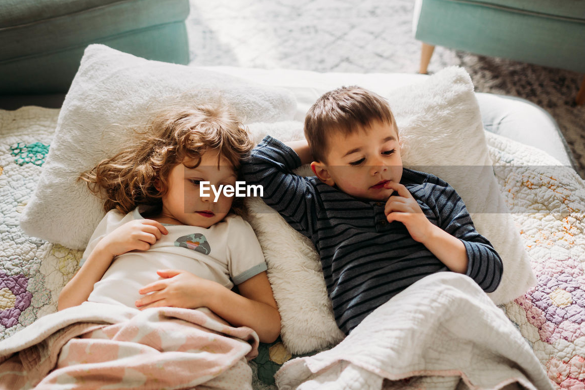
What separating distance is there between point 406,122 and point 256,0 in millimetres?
1498

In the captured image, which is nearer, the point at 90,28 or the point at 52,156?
the point at 52,156

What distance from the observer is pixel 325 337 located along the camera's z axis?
94cm

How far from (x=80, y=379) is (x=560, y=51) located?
1838mm

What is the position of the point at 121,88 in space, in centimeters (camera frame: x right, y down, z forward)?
(-43, -27, 111)

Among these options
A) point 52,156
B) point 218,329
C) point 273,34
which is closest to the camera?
point 218,329

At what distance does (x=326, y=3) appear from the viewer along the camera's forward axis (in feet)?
7.27

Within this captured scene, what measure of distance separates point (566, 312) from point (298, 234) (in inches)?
23.6

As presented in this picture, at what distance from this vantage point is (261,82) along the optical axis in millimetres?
1413

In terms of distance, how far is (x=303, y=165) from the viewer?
43.4 inches

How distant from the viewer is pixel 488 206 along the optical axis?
1064mm

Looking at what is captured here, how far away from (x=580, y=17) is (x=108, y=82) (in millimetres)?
1553

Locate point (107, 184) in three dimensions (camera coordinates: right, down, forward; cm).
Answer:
(-44, -2, 104)

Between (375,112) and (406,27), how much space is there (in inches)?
54.2

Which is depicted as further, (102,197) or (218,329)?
(102,197)

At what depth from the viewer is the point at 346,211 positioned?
3.22 feet

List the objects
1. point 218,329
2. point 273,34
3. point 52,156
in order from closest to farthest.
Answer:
point 218,329 → point 52,156 → point 273,34

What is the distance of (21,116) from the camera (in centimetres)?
128

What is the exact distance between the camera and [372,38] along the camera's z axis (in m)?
2.07

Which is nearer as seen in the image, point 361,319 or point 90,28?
point 361,319

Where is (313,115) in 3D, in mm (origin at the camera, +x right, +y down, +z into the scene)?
(48, -182, 1007)

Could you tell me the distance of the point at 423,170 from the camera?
3.53 ft

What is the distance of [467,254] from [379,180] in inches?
9.1
